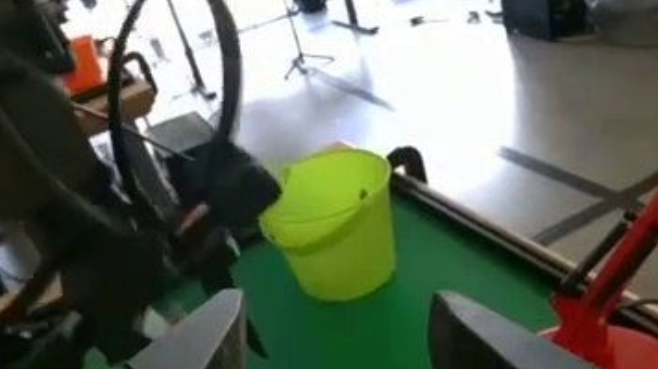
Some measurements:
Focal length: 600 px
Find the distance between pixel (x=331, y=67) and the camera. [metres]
~4.32m
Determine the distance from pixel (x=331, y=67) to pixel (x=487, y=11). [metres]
~1.15m
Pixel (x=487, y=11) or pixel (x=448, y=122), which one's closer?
pixel (x=448, y=122)
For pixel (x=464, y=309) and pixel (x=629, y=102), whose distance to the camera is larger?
pixel (x=629, y=102)
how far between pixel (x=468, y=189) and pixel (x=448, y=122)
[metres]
~0.69m
